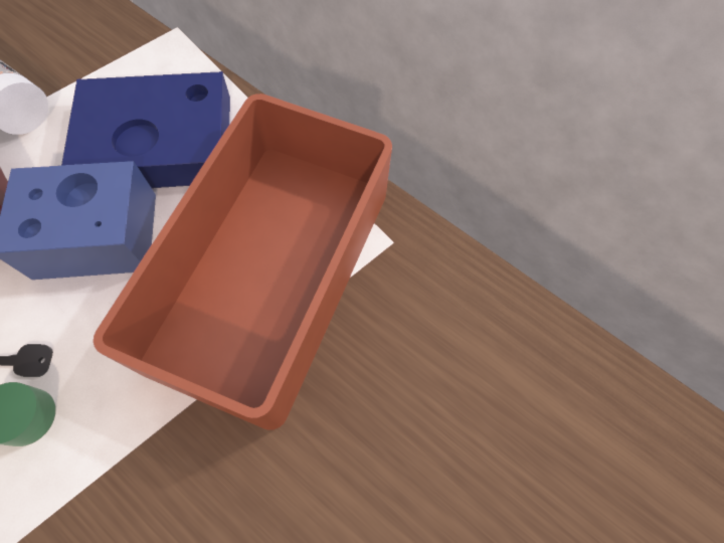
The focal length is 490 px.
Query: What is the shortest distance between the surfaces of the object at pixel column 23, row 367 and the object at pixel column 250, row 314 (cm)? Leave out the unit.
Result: 5.6
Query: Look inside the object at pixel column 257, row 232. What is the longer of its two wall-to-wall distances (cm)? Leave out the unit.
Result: 18.8
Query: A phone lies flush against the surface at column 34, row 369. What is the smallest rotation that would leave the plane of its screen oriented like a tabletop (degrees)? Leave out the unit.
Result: 1
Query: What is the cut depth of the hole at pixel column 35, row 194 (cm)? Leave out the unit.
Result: 0.4
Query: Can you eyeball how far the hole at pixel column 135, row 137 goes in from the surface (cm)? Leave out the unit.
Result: 0.7
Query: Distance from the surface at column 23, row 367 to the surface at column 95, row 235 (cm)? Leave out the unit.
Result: 9.8
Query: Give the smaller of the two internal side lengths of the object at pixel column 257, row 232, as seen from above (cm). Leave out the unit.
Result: 9.8
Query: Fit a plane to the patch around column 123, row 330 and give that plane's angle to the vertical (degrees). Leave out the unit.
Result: 0
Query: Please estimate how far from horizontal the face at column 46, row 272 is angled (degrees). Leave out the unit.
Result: 90
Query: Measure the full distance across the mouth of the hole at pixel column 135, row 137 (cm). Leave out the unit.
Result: 3.4
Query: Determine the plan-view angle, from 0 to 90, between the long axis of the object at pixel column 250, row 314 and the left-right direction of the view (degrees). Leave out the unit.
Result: 68
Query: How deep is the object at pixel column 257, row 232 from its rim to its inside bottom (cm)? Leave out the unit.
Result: 5.5
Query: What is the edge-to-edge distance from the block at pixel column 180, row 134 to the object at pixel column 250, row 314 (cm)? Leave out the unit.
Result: 1.0
